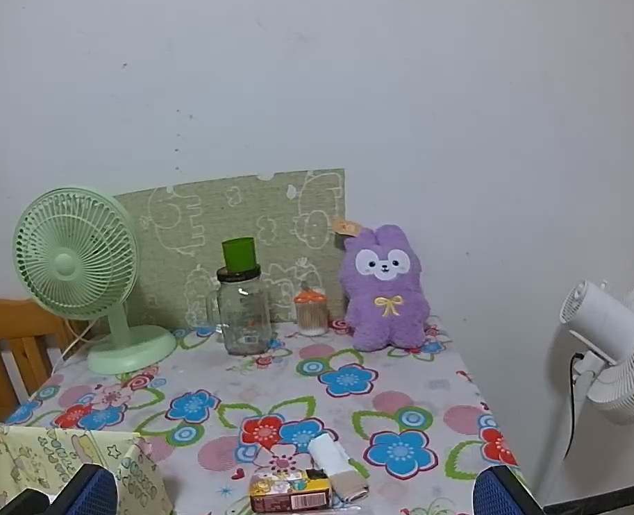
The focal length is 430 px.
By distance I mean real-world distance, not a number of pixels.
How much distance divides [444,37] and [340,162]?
315 millimetres

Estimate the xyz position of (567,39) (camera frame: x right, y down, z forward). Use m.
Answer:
(0.500, -0.472, 0.679)

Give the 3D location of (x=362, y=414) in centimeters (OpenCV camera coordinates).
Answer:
(5.7, 19.0, 49.7)

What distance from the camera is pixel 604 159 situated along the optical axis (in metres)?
0.731

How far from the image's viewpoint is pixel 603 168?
73.6 cm

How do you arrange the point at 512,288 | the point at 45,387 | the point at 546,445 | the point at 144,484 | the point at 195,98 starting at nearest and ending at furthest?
the point at 144,484 < the point at 45,387 < the point at 195,98 < the point at 512,288 < the point at 546,445

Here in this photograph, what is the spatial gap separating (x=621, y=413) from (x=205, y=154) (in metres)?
0.876

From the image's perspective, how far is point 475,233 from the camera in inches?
30.49

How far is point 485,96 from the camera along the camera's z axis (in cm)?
71.7

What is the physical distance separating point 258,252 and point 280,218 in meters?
0.076

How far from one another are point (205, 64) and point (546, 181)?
668 millimetres

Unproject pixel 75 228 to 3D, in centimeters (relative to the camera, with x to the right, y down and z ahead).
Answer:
(-34.4, -5.6, 54.9)

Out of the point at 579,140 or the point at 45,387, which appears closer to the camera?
the point at 45,387

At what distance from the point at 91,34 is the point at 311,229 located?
0.601 meters

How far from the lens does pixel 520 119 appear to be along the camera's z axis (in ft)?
2.377

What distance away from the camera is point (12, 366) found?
83.8cm

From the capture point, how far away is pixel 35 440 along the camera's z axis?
1.071 feet

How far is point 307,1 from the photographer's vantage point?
2.240 feet

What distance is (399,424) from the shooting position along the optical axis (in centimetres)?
47.2

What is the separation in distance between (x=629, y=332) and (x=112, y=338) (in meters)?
0.929

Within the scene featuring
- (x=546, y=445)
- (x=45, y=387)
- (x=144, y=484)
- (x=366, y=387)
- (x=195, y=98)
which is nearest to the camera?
(x=144, y=484)

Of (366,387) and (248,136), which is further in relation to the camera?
(248,136)

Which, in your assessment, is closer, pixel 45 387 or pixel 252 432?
pixel 252 432
